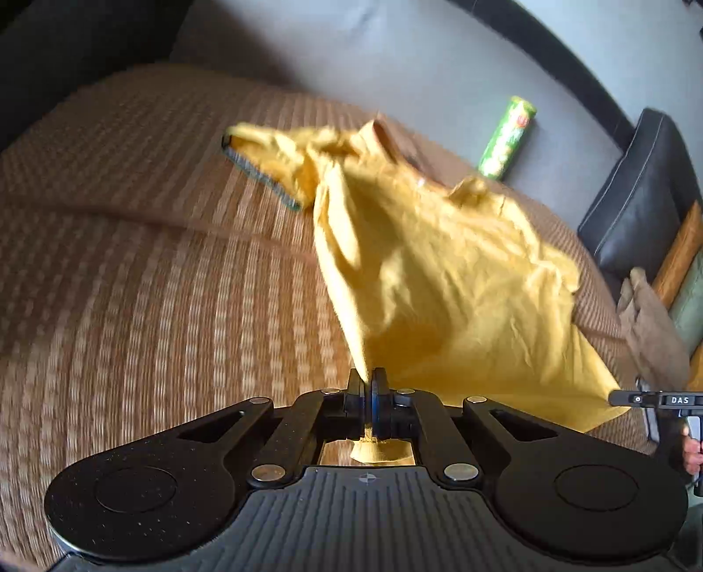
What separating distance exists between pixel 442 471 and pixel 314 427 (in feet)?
0.116

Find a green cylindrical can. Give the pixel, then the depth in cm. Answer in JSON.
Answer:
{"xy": [508, 139], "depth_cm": 67.8}

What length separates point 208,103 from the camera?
341mm

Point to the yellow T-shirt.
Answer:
(422, 264)

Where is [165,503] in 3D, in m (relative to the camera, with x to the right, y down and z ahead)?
(-0.036, 0.039, 0.042)

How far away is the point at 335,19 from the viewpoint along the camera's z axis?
491mm

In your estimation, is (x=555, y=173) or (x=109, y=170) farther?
(x=555, y=173)

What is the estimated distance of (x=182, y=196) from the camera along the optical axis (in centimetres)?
24.1

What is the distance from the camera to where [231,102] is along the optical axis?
1.197 ft

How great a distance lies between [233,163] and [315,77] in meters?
0.431

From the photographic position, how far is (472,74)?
0.594 m

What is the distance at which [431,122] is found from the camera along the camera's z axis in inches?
26.66

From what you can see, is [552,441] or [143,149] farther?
[143,149]

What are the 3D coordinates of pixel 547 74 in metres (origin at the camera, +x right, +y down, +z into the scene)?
(0.471, -0.551, 0.580)

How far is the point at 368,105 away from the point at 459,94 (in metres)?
0.217

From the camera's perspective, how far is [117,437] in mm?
129

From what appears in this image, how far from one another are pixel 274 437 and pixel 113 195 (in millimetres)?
257

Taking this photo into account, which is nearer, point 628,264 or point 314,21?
point 314,21

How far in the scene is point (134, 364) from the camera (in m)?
0.157
